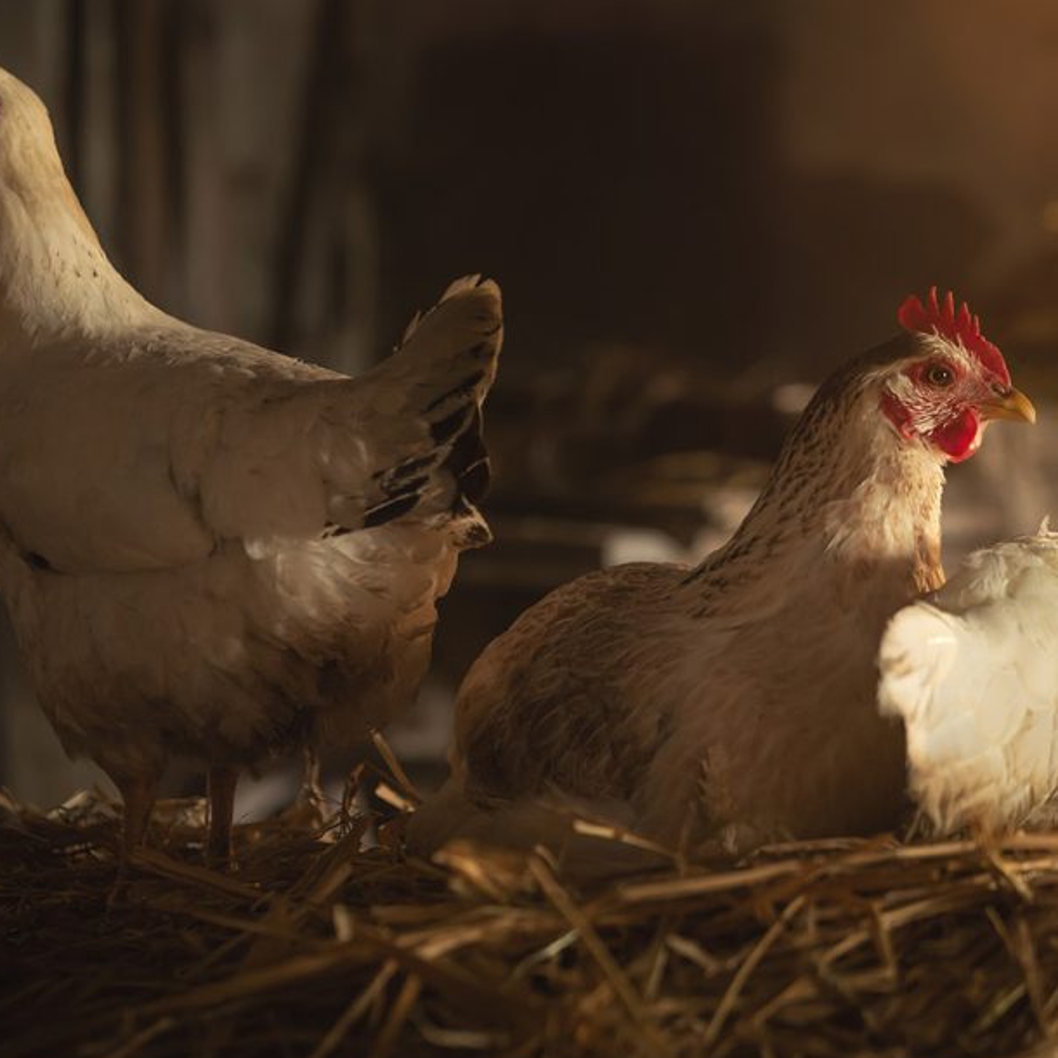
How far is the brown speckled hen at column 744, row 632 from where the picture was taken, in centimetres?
115.3 centimetres
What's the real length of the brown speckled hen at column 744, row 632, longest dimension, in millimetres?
360 millimetres
